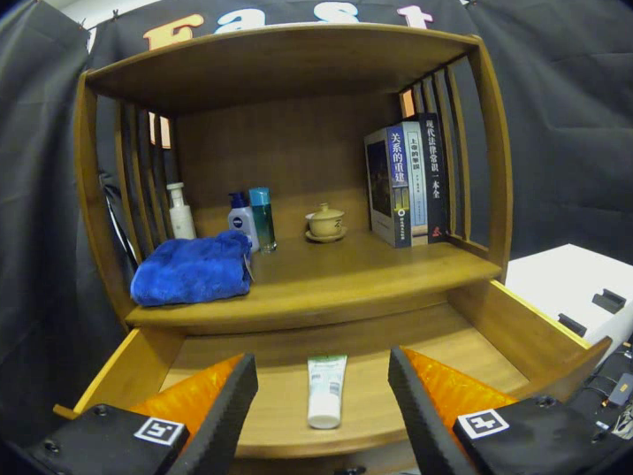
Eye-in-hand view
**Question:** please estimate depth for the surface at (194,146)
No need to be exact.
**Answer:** 64 cm.

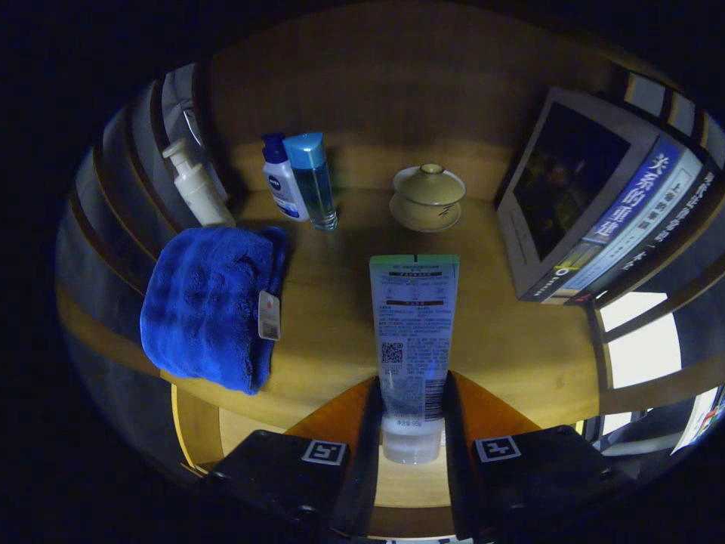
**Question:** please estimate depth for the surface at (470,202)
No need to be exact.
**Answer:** 33 cm.

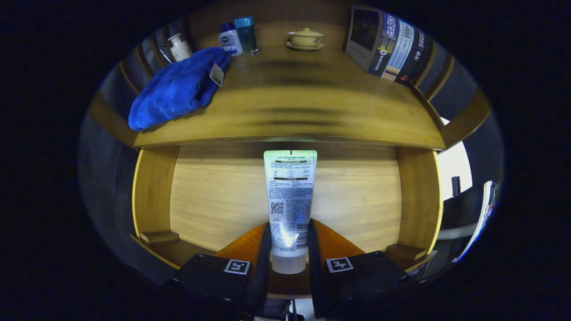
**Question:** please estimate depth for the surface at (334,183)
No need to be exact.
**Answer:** 26 cm.

